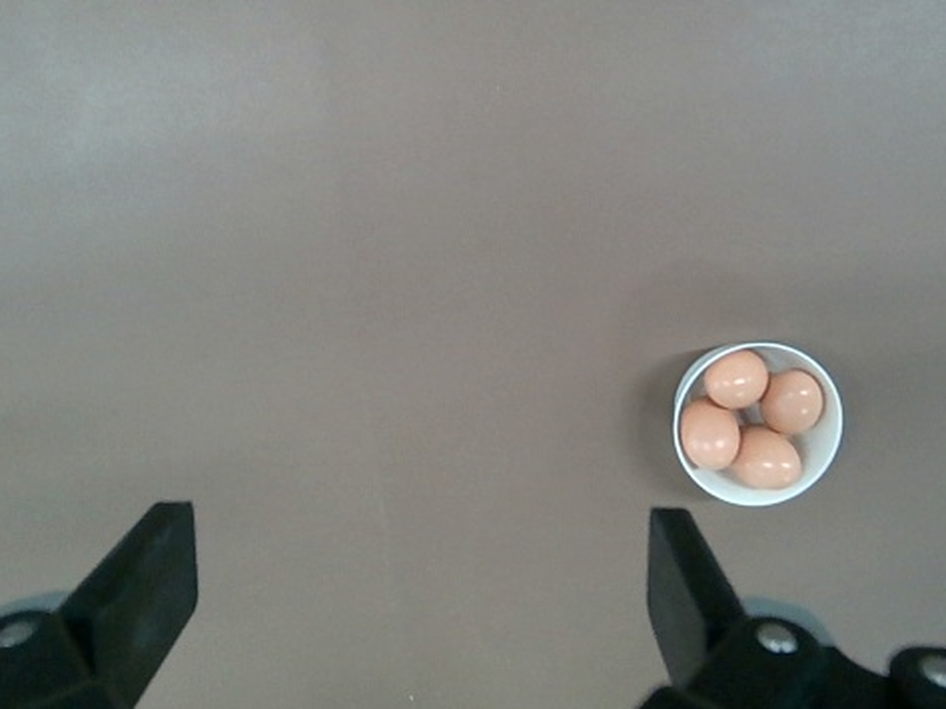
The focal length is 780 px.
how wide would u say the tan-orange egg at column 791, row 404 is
38 mm

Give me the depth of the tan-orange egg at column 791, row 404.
535 mm

